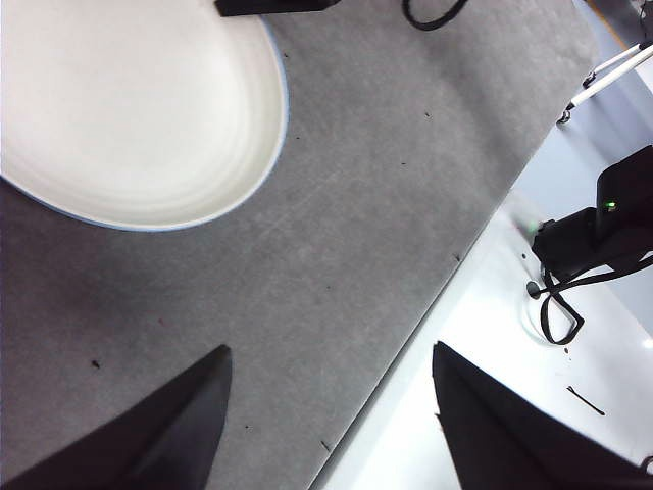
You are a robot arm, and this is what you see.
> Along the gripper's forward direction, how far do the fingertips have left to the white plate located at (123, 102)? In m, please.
0.204 meters.
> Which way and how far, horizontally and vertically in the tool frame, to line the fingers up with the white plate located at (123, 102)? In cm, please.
13.5 centimeters to the left, then 5.3 centimeters up.
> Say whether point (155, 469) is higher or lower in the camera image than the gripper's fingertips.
Lower.
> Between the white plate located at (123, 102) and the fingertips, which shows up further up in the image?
The white plate located at (123, 102).
